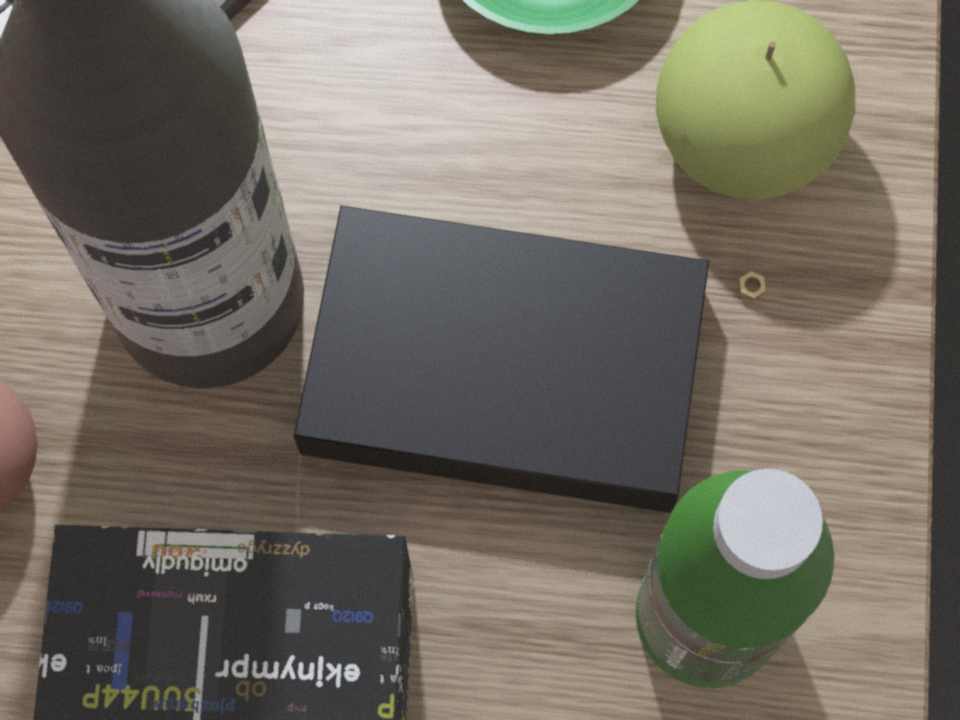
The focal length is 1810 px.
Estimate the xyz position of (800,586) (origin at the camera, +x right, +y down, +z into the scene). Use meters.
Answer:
(0.097, 0.069, 0.549)

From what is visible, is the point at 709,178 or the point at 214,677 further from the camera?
the point at 709,178

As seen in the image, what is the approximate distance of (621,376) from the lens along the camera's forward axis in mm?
674

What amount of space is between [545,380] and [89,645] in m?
0.192

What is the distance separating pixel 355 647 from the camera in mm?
596

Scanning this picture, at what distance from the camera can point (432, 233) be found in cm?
69.2

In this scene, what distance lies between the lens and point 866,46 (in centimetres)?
74.7

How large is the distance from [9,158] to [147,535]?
0.667 ft

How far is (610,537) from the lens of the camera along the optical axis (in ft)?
2.239

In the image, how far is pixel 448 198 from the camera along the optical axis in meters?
0.726

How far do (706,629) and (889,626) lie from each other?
133mm

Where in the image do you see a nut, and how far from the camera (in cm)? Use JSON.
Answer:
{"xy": [755, 279], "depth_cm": 71.1}

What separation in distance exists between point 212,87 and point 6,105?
0.059 metres

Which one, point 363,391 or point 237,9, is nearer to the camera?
point 363,391

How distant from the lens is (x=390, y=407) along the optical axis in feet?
2.199

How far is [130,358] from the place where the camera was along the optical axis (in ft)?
2.314

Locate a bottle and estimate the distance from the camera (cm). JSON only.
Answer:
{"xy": [734, 576], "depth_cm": 54.2}

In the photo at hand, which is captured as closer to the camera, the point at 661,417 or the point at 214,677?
the point at 214,677

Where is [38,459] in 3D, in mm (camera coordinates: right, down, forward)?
(-169, 38, 693)
